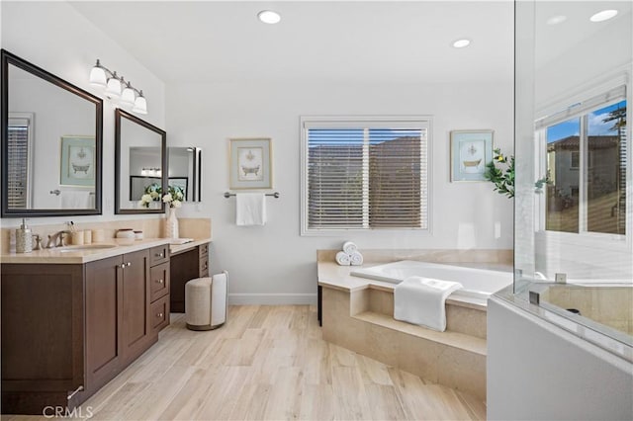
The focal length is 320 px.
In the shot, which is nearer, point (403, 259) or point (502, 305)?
point (502, 305)

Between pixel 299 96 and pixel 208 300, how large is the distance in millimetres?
2416

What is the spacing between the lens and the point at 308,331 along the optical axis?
289 cm

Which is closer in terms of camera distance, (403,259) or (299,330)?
(299,330)

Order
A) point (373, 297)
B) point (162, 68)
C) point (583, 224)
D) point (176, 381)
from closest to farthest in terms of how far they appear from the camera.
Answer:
point (583, 224) → point (176, 381) → point (373, 297) → point (162, 68)

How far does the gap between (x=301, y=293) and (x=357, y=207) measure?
1.20 meters

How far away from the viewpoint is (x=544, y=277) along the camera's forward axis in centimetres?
95

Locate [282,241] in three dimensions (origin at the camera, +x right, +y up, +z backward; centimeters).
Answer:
(-40, -36, -371)

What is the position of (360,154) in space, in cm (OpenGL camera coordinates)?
(51, 65, -374)

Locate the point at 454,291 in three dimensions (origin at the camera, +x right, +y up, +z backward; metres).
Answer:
(0.99, -0.58, -2.29)

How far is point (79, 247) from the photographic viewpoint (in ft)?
7.22

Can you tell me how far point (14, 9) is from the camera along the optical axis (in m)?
1.85

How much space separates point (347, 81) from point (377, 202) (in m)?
1.42

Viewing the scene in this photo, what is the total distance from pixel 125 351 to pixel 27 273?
0.77 metres

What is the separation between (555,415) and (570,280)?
1.14ft

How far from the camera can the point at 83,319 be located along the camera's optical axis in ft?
5.62

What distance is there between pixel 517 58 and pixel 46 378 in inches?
104

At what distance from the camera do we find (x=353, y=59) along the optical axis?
3113 mm

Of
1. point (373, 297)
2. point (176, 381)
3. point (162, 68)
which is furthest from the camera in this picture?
point (162, 68)

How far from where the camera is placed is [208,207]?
3.71m

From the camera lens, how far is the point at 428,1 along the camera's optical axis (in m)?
2.25

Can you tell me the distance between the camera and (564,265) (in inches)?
35.3

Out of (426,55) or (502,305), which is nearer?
(502,305)
